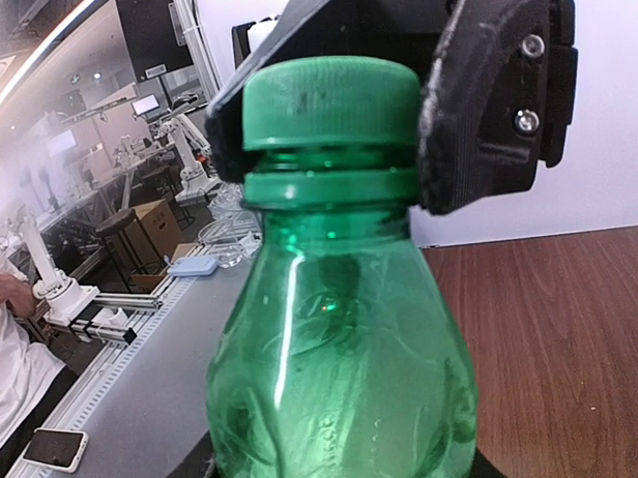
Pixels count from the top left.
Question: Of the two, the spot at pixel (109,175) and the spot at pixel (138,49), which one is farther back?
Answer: the spot at pixel (109,175)

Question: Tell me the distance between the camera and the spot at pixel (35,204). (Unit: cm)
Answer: 247.3 cm

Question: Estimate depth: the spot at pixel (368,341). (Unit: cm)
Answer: 4.6 cm

